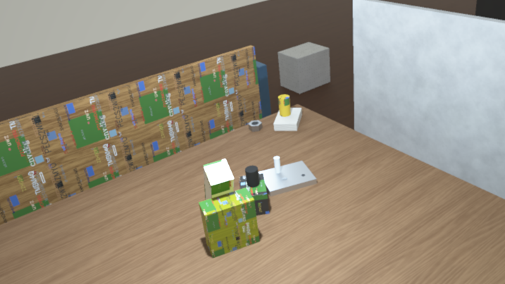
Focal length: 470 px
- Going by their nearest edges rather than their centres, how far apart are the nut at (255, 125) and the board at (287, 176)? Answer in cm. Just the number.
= 20.8
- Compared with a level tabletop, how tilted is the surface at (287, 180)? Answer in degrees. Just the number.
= 4
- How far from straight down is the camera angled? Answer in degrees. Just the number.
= 61
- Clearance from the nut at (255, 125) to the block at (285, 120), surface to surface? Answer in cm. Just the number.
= 3.5
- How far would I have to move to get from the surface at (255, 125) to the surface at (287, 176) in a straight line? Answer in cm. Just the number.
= 26.1
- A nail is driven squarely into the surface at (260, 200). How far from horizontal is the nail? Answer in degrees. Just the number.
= 0
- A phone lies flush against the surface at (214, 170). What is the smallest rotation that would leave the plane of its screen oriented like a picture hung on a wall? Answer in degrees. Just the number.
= 66
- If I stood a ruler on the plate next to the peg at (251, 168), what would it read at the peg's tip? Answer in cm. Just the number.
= 3.6
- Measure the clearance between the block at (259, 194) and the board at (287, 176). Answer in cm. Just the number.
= 0.5
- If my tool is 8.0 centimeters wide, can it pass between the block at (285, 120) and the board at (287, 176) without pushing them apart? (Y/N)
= Y
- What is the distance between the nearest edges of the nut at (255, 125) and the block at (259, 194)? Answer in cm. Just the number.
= 28.0
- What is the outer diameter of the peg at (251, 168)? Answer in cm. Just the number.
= 2.6
